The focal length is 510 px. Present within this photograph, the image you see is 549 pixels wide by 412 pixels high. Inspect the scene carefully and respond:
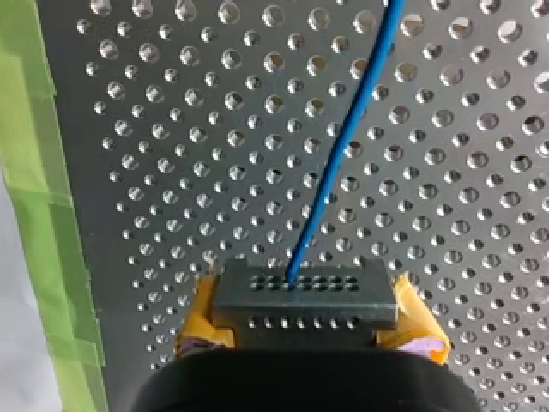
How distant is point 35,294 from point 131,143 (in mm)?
152

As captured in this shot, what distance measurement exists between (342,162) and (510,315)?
0.14m

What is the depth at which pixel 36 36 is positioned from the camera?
0.26 metres

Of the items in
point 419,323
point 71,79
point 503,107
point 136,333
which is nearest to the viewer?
point 419,323

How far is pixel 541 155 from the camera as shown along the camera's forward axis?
0.791 ft

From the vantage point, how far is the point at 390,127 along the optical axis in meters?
0.25

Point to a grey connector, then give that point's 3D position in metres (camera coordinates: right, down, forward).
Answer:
(304, 289), at (0.007, 0.020, 0.122)

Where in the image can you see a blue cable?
[352, 129]

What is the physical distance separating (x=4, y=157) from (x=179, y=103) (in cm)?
11.5

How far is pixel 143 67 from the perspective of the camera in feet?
0.84

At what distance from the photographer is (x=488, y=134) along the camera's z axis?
0.788 ft

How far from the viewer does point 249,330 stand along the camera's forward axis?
0.12 m

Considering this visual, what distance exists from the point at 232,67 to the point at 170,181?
7.6 centimetres

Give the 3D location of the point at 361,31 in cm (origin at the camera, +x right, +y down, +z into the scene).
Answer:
(3.8, -7.6, 22.6)

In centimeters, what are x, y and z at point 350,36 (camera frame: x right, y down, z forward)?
(3.4, -7.4, 22.8)

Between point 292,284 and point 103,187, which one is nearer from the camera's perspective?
point 292,284

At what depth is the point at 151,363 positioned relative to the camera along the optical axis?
0.38 meters

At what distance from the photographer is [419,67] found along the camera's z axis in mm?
230

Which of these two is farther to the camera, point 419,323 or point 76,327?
point 76,327
